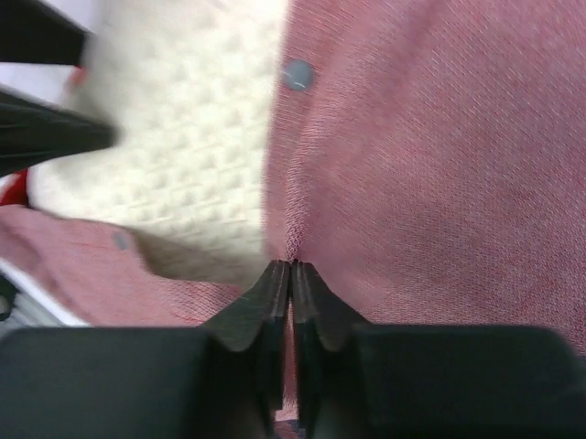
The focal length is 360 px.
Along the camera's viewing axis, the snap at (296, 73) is 14.0 cm out.
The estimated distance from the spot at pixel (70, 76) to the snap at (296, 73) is 12.0 cm.
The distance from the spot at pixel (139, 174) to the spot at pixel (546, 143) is 17.6 cm.
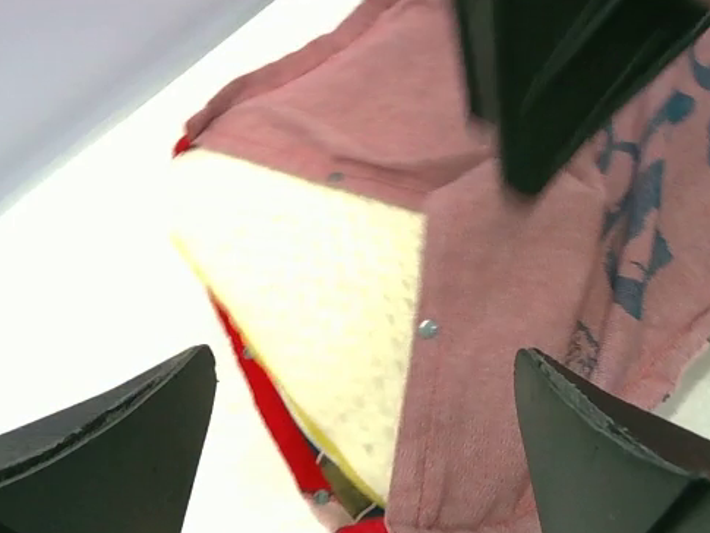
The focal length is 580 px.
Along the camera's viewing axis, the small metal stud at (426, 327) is 33.5 cm out.
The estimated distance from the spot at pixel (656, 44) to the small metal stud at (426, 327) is 21.1 cm.
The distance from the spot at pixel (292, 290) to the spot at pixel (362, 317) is 5.3 cm.
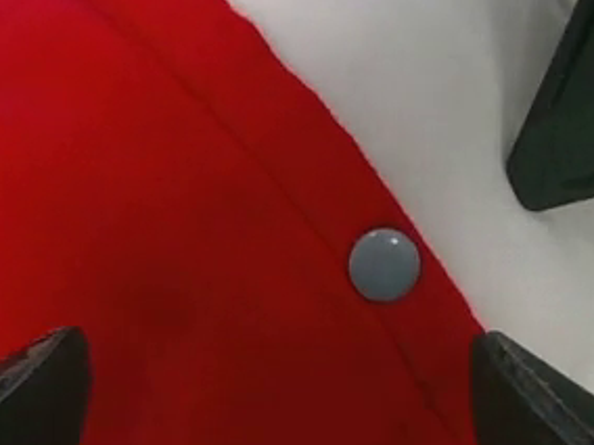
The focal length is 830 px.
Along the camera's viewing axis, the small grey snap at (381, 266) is 17.2 cm out.
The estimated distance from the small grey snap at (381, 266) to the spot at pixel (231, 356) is 3.7 cm.
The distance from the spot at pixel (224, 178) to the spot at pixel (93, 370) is 4.9 cm.
